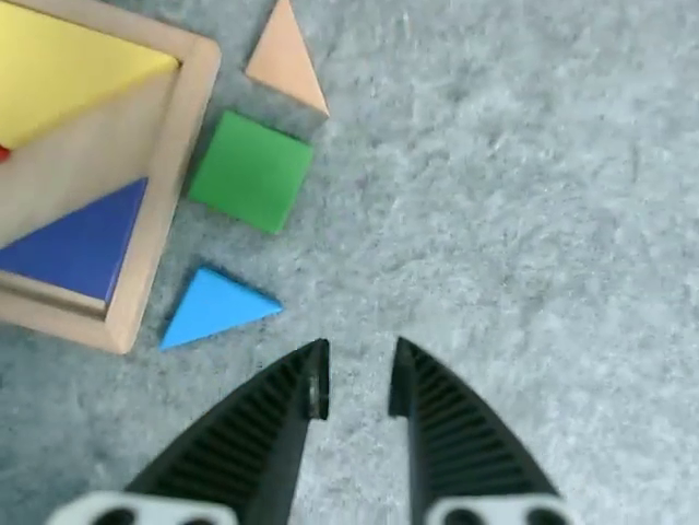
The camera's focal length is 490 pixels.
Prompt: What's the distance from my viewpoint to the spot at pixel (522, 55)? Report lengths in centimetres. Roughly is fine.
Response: In camera coordinates, the spot at pixel (522, 55) has a depth of 20 cm.

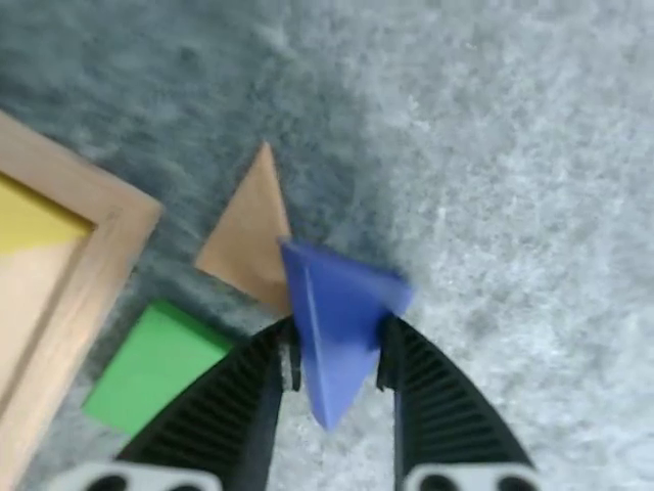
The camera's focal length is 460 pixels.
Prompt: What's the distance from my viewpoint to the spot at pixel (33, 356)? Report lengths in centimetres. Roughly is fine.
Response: In camera coordinates, the spot at pixel (33, 356) has a depth of 12 cm.

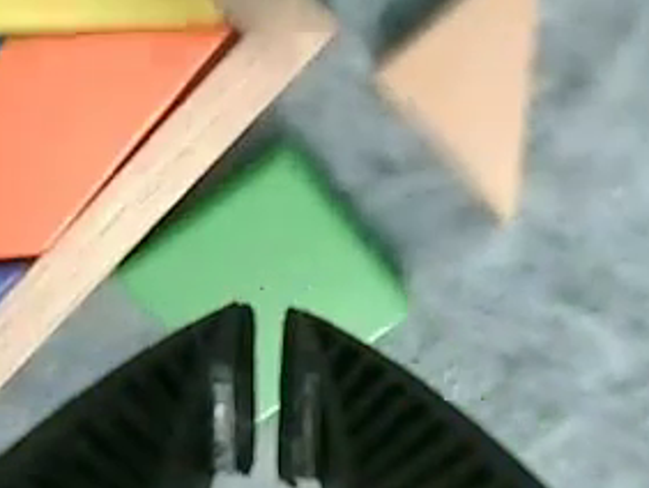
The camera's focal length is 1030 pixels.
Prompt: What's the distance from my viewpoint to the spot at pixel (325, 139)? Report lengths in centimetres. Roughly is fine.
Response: In camera coordinates, the spot at pixel (325, 139) has a depth of 17 cm.

